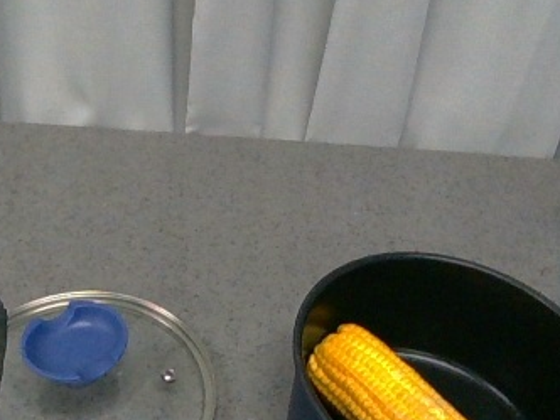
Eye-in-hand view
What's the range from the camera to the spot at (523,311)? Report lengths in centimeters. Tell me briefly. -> 41.7 centimetres, roughly.
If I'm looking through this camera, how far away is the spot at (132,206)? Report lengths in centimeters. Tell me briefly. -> Estimated at 58.2 centimetres.
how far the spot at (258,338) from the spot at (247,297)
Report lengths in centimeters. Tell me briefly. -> Approximately 4.1 centimetres.
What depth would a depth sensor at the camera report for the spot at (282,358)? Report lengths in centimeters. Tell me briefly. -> Around 46.4 centimetres.
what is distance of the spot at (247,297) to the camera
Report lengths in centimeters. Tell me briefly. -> It's about 50.7 centimetres away.
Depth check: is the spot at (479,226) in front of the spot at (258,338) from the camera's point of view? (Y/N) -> N.
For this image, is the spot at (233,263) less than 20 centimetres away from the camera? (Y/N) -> N.
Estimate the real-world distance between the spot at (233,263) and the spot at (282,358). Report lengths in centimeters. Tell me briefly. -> Looks like 10.2 centimetres.
